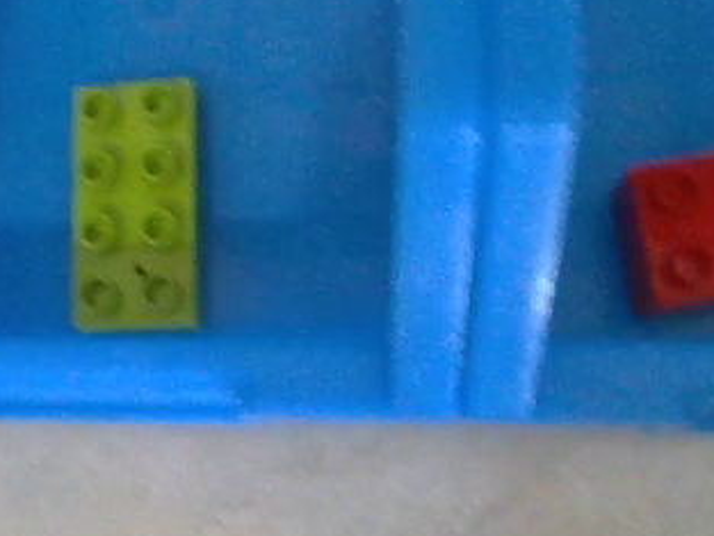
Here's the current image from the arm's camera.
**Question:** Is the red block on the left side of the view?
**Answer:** No, the red block is at the right edge of the view.

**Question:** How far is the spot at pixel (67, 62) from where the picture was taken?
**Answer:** 245 mm

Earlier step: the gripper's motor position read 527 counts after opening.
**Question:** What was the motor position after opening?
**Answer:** 527 counts

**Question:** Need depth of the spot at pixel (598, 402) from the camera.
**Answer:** 167 mm

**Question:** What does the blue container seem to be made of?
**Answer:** Smooth plastic

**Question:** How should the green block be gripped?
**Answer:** Close the gripper gently on its two long sides, keeping clear of the tray wall.

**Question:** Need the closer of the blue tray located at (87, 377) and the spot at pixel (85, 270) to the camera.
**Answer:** The blue tray located at (87, 377)

